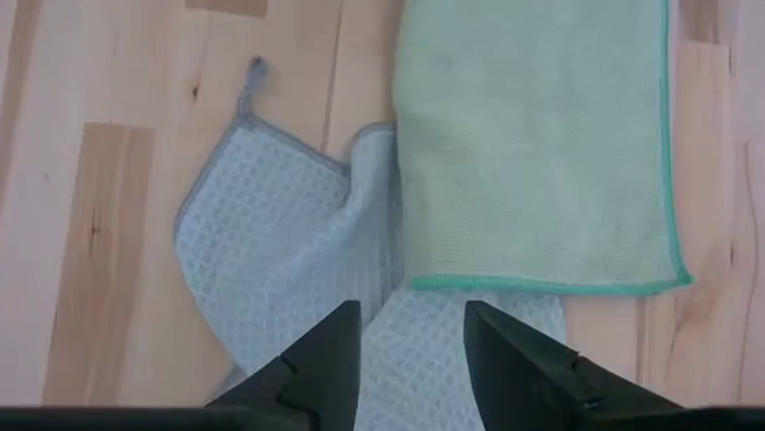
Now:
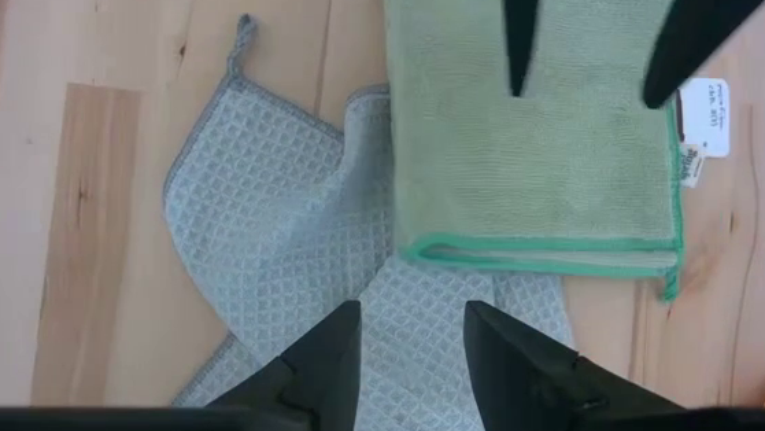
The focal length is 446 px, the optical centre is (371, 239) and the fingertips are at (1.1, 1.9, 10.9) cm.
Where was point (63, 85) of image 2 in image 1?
[81, 125]
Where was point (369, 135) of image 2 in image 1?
[375, 171]
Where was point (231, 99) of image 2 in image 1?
[241, 137]
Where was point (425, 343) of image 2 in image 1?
[431, 376]
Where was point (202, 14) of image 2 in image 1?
[214, 56]
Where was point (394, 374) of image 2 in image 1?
[399, 408]
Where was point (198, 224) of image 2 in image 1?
[208, 258]
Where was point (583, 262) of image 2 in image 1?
[584, 297]
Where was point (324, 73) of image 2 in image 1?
[331, 111]
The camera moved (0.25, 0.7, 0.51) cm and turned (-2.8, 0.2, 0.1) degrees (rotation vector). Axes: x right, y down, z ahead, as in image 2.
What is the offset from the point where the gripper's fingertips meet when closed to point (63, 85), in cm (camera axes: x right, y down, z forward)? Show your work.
In image 1: (81, 125)
Lens distortion: small
With the camera's turn undone = (81, 125) rotated by (2.8, -0.2, -0.1) degrees = (75, 102)
Disparity in y = 102 - 85 = 17 px
Pixels from centre = 102 - 239 = -137 px
Depth = (focal length × move down - pixels from centre × move ahead) / disparity = (446 × 0.7 - (-137) × 0.51) / 17 = (312.2 - (-69.87)) / 17 = 382.07 / 17 = 22.5 cm
Right of the camera ≈ -15.8 cm
Down from the camera ≈ -7.8 cm
From the fingertips = (right, down, depth) - fingertips = (-15.8, -7.8, 22.5) - (1.1, 1.9, 10.9) = (-16.9, -9.7, 11.6) cm
Between the fingers? no
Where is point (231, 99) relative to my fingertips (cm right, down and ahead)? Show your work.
In image 1: (241, 137)
Lens distortion: small
With the camera's turn undone = (241, 137) rotated by (2.8, -0.2, -0.1) degrees = (237, 114)
Disparity in y = 114 - 99 = 15 px
Pixels from centre = 114 - 239 = -125 px
Depth = (focal length × move down - pixels from centre × move ahead) / disparity = (446 × 0.7 - (-125) × 0.51) / 15 = (312.2 - (-63.75)) / 15 = 375.95 / 15 = 25.1 cm
Right of the camera = (x - centre x) × depth / focal length = (231 - 371) × 25.1 / 446 = -7.9 cm
Down from the camera = (y - centre y) × depth / focal length = (99 - 239) × 25.1 / 446 = -7.9 cm
From the fingertips = (right, down, depth) - fingertips = (-7.9, -7.9, 25.1) - (1.1, 1.9, 10.9) = (-9.0, -9.8, 14.2) cm
Between the fingers? no
